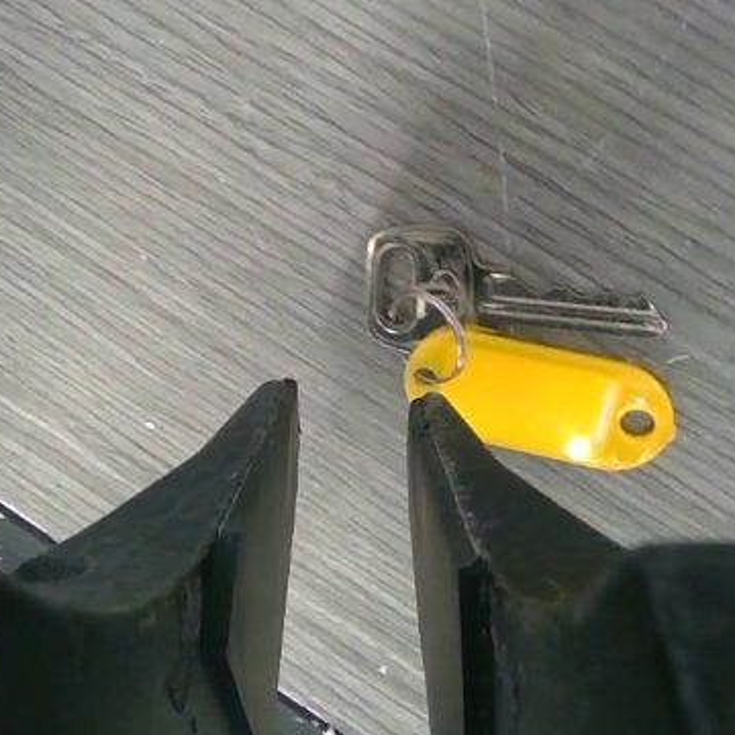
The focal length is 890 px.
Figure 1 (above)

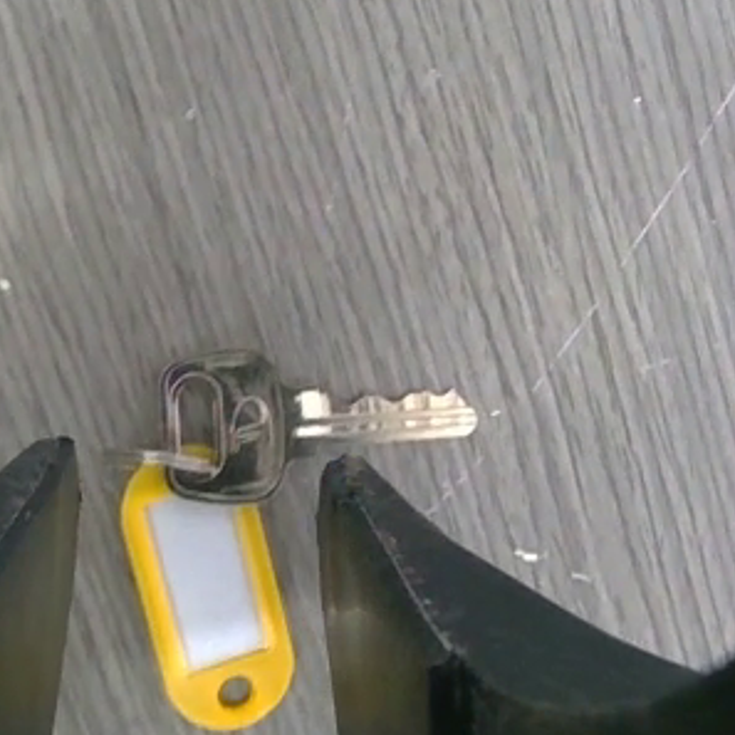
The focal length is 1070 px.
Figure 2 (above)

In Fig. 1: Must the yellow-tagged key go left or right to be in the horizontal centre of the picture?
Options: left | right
left
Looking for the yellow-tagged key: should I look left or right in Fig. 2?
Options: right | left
left
